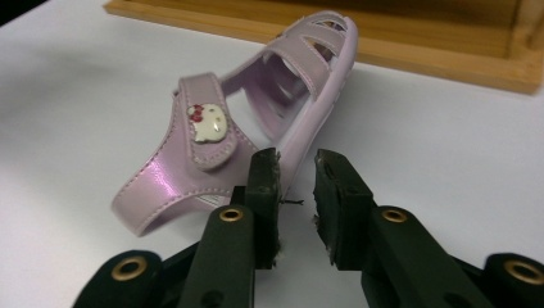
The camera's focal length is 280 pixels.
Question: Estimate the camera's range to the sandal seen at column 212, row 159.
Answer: 0.093 m

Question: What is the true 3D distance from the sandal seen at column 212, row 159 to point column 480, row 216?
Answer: 0.136 m

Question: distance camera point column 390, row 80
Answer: 0.206 m

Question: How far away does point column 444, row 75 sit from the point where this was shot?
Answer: 0.195 m

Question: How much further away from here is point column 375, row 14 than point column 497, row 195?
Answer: 0.109 m

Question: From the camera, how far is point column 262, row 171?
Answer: 0.085 m

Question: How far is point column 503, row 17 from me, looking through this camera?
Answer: 0.218 m

